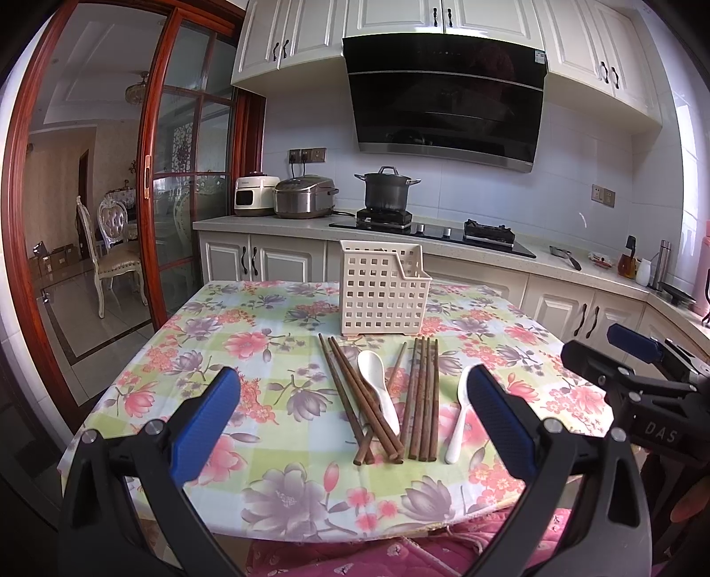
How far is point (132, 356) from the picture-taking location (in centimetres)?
137.6

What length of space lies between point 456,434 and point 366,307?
246 mm

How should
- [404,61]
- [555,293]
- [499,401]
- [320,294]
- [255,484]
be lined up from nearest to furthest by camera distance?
[499,401] < [255,484] < [320,294] < [555,293] < [404,61]

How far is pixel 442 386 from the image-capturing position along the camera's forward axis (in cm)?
34.7

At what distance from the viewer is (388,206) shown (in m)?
1.110

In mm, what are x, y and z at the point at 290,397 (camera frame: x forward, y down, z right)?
(314, 128, -77)

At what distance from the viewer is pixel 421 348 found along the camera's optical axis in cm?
43.2

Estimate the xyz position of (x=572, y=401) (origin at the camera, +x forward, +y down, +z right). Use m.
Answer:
(0.291, 0.166, 0.333)

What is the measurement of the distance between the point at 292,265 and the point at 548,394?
1.004 m

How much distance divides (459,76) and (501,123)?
0.286 meters

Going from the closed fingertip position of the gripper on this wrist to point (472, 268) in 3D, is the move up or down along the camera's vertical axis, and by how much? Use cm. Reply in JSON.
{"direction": "up", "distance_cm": 11.5}

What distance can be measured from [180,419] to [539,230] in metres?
1.589

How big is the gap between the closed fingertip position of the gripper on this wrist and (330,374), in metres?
0.248

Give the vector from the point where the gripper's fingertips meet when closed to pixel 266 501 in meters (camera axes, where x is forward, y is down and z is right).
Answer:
(0.049, 0.148, -0.076)

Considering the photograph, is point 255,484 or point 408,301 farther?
point 408,301

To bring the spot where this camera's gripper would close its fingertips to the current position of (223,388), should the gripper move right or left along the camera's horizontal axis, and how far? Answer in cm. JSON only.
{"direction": "left", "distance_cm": 5.3}

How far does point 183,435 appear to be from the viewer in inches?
2.58

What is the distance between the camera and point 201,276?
1497mm

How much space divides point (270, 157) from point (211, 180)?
42.1 centimetres

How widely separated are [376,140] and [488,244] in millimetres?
772

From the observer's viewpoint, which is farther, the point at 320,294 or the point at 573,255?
the point at 573,255

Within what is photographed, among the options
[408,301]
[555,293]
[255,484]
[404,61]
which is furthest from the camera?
[404,61]

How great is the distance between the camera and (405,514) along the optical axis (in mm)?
177

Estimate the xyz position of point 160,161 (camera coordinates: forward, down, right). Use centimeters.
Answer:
(105.4, -69.2, -101.7)

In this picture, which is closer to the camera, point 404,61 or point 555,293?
point 555,293

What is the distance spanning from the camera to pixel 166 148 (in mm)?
1058

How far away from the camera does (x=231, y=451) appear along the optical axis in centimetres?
22.4
